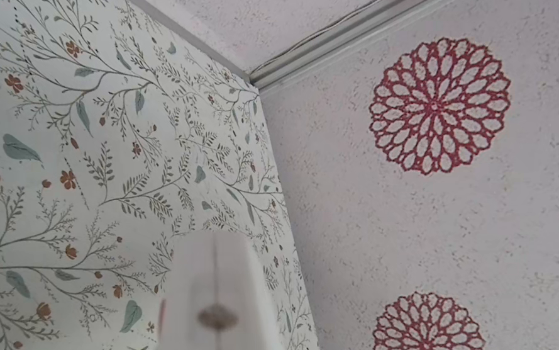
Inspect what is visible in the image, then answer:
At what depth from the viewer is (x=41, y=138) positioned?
33.4cm

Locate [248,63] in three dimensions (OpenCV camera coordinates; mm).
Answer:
(-69, -195, 864)

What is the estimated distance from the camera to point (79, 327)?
0.991 feet

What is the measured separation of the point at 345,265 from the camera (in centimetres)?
80.3

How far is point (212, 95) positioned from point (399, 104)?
343 millimetres

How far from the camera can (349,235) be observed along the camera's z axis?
80.7 cm

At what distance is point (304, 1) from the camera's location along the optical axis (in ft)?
2.445

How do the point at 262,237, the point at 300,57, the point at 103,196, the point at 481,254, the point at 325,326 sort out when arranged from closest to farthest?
the point at 103,196 < the point at 262,237 < the point at 481,254 < the point at 325,326 < the point at 300,57

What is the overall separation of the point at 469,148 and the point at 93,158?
0.603 metres

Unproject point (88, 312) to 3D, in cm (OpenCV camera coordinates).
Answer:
(-15.7, 10.5, 31.5)

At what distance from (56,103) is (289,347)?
0.455 metres

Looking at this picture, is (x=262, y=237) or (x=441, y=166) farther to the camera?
(x=441, y=166)

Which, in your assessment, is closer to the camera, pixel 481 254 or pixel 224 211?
pixel 224 211

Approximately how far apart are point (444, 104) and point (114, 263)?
615 mm

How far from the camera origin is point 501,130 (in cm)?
73.8

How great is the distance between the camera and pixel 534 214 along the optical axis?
27.72 inches

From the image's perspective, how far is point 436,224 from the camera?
0.755m

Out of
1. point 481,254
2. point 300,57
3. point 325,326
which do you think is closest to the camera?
point 481,254

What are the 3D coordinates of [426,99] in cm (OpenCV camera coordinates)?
(23.9, -11.1, 79.0)

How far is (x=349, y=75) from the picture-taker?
848 millimetres

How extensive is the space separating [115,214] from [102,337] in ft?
0.361

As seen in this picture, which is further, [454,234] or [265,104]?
[265,104]

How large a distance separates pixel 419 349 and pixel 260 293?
74.0 centimetres
